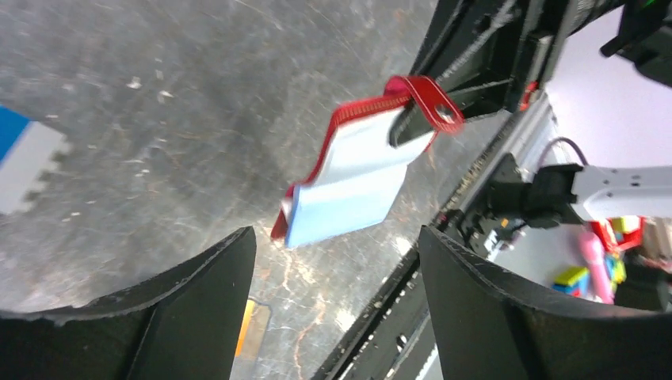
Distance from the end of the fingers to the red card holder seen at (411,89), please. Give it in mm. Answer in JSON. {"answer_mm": 92}
